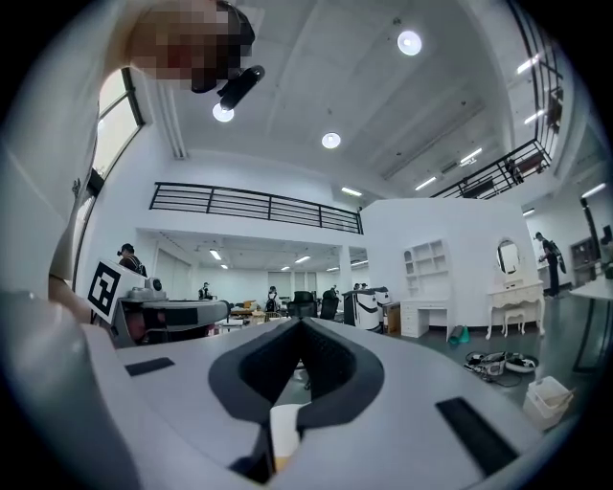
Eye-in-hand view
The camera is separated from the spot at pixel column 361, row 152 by 14.6 ft.
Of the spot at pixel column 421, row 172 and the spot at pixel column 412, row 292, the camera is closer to the spot at pixel column 412, row 292.
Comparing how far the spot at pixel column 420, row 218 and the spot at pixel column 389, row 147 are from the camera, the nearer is the spot at pixel column 420, row 218.
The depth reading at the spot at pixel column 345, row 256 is 12.5 ft.
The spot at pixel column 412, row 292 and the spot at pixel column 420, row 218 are 5.3 ft apart.
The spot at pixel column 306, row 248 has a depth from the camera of 14.4 ft.
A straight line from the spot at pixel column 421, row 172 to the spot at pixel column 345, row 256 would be 17.4 ft long.
